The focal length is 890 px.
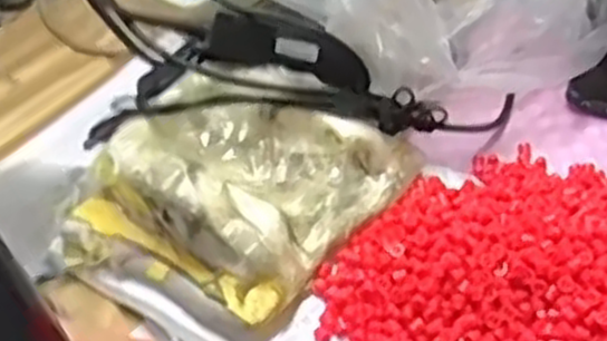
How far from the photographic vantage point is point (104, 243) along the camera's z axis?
1.849ft

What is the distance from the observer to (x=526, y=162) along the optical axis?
64.8cm

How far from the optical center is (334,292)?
543mm

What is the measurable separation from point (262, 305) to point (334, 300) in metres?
0.04

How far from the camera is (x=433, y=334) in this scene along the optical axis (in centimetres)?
52.3

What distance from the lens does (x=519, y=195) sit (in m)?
0.59

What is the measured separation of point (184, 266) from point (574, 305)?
9.08 inches

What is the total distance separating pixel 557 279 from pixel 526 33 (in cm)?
23.4

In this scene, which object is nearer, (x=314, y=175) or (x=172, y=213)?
(x=172, y=213)

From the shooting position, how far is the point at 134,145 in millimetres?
572

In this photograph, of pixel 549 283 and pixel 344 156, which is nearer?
pixel 549 283

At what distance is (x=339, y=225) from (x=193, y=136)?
129 mm

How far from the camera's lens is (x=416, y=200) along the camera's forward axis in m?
0.59

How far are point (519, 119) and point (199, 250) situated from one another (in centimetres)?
28.5

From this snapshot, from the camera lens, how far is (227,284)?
20.75 inches

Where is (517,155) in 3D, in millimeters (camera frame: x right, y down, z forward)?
(158, -11, 655)

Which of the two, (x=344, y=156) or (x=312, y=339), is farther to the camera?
(x=344, y=156)

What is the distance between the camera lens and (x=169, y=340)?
53.5cm

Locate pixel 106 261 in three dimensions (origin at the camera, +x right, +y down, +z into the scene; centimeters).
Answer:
(-12.2, 5.6, 56.4)

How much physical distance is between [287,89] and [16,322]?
0.39 metres

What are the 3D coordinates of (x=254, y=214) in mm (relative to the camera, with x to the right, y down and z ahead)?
(-29, 26, 535)
